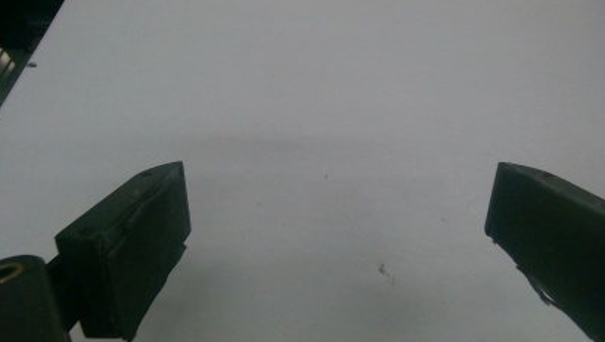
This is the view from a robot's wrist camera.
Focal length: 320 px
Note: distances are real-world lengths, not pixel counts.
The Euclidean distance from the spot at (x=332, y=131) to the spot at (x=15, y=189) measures 13.1 cm.
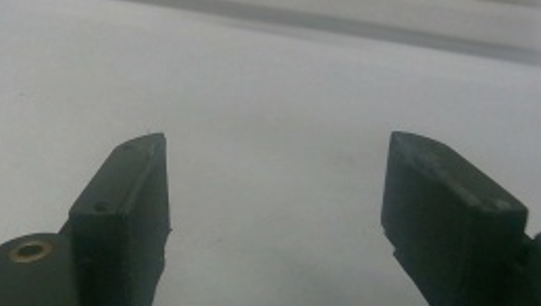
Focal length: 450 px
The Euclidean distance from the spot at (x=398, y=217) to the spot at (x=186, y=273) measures 6.3 cm.
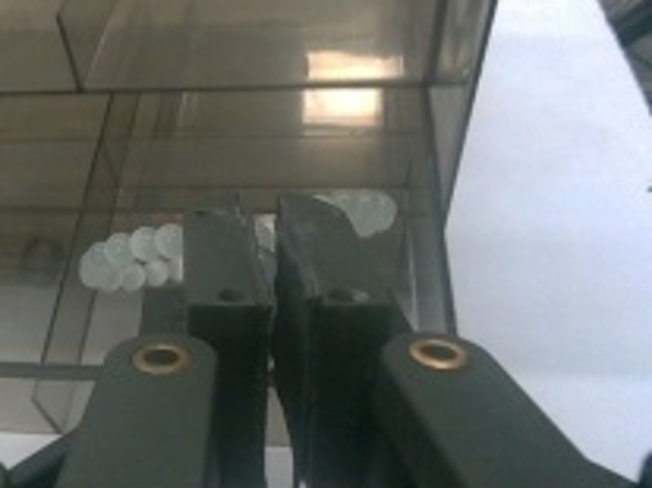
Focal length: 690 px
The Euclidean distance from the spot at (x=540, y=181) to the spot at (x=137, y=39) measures 14.4 cm.
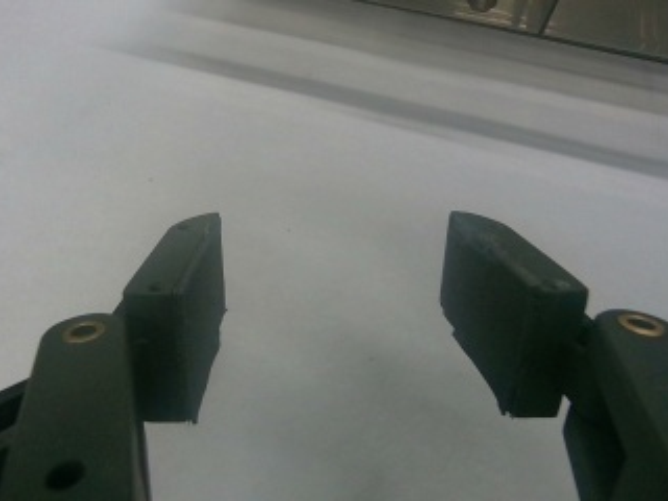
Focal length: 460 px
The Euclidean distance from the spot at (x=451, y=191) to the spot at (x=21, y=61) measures 19.0 cm.
